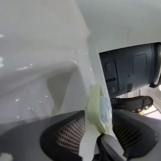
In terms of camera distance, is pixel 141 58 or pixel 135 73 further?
pixel 135 73

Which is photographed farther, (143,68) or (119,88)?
(119,88)

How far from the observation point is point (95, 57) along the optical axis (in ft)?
0.607

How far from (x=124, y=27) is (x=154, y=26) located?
0.109 metres

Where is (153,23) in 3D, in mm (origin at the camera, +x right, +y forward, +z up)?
(213, 125, 179)

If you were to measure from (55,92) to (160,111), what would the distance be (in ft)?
23.319

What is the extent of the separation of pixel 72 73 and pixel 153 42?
0.260m

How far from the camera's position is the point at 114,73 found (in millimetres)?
517

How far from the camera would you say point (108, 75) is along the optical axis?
1.752 feet

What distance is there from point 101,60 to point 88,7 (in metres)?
0.354

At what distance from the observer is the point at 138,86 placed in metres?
0.557

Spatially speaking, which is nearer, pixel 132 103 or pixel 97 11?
pixel 97 11

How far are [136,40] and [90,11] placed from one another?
0.162 metres

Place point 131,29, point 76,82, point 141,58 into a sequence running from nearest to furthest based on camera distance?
point 76,82 < point 131,29 < point 141,58

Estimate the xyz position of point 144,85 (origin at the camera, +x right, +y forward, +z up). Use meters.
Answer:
(0.586, 0.539, -0.054)

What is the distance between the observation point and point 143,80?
20.09 inches

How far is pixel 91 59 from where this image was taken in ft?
0.595

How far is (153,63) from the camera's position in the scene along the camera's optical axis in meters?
0.411

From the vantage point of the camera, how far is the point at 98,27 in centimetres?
17.9

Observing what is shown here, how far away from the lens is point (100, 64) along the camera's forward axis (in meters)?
0.195

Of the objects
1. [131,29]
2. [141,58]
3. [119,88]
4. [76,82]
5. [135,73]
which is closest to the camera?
[76,82]

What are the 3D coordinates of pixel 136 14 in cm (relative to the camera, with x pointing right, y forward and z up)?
(15.3, 13.3, 19.7)

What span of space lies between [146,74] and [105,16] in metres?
0.590
